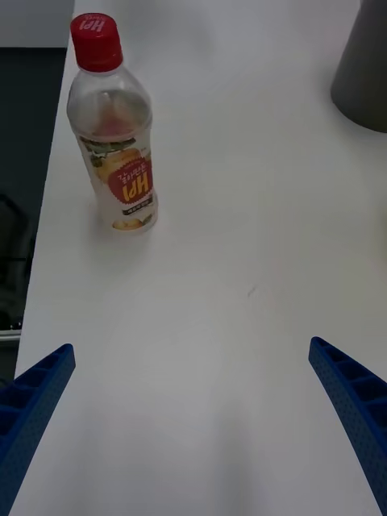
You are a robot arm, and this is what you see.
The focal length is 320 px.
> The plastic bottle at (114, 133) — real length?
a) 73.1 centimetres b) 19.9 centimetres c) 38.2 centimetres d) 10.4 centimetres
b
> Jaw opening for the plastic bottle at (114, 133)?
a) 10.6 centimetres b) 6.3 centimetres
b
